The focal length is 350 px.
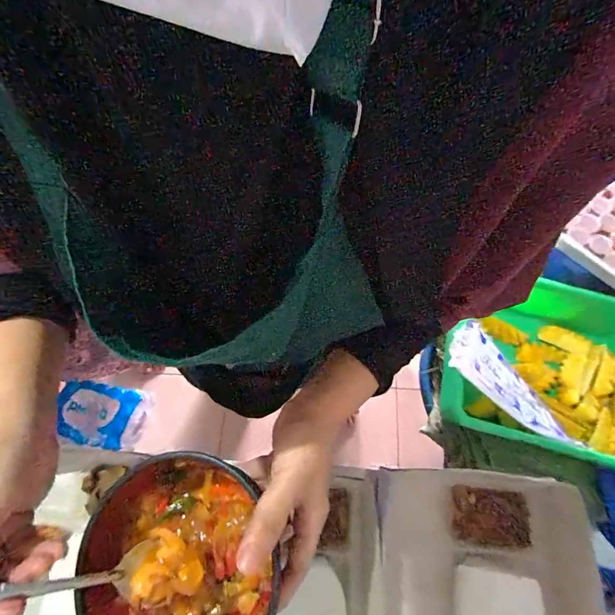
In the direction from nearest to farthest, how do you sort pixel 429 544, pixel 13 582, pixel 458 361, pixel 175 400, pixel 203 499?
1. pixel 13 582
2. pixel 203 499
3. pixel 429 544
4. pixel 458 361
5. pixel 175 400

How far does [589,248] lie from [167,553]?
2.647ft

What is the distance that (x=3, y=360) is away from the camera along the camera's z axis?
0.884ft

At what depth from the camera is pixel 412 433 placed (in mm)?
1062

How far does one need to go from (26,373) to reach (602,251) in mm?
857

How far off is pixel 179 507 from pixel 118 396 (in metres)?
0.911

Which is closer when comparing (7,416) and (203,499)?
(7,416)

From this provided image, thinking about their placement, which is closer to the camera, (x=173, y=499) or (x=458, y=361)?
(x=173, y=499)

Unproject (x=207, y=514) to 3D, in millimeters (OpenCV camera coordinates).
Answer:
(-81, 168, 285)

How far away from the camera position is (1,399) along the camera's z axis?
254 mm

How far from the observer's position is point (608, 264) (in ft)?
2.078

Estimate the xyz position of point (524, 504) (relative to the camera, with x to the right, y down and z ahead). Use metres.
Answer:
(0.254, 0.231, 0.411)

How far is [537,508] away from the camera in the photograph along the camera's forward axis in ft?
1.333

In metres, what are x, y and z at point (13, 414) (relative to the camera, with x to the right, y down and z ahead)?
(-0.212, 0.077, 0.253)

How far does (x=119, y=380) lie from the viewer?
1121mm

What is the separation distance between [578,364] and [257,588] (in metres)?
0.726

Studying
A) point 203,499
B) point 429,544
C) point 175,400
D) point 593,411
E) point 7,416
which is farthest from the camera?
point 175,400

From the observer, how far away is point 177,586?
0.800 feet

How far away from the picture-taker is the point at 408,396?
1093 mm

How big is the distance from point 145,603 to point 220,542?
2.27 inches

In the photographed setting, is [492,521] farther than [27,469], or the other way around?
[492,521]

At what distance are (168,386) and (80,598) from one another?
3.487 ft

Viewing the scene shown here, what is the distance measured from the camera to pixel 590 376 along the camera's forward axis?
670 millimetres
